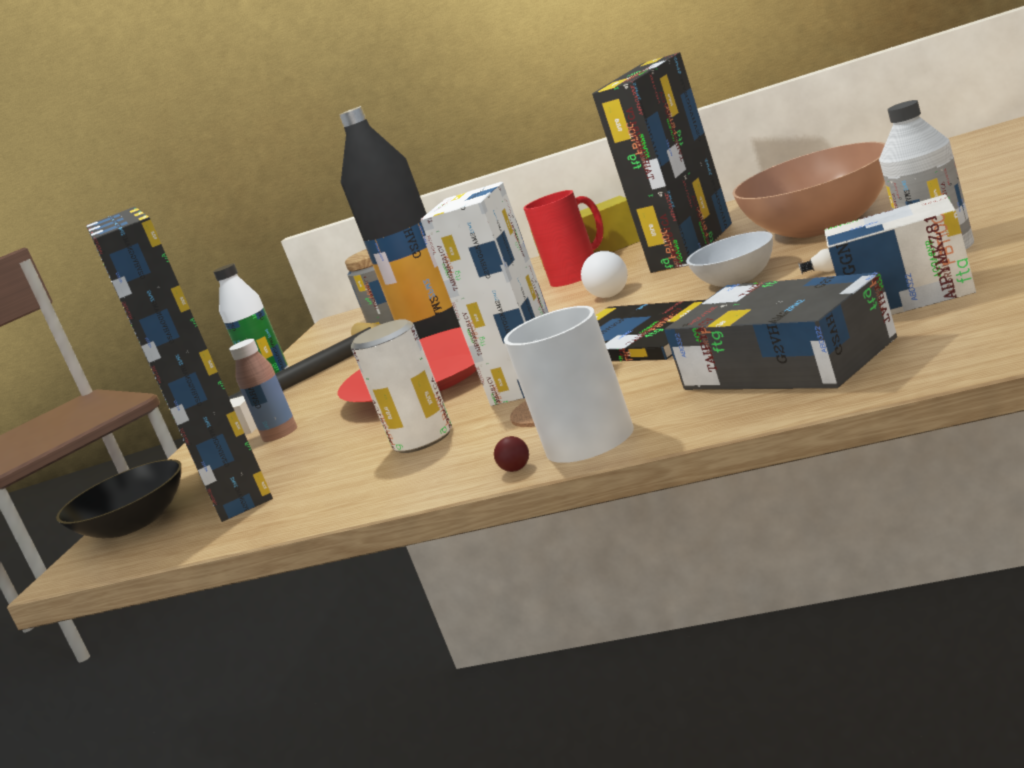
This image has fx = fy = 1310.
Let me know the depth of the ball at pixel (511,453). -> approximately 3.8 feet
How much further from the lens than the bowl at pixel (736,266) is the spot at pixel (644,734)? -> approximately 1.6 feet
Depth-wise, which is further back, the spot at pixel (754,420) or the spot at pixel (374,245)? -> the spot at pixel (374,245)
Tell me the distance between the camera and the box at pixel (663,161). -> approximately 5.2 feet
i need the depth for the mug at pixel (569,384) -> approximately 3.6 feet
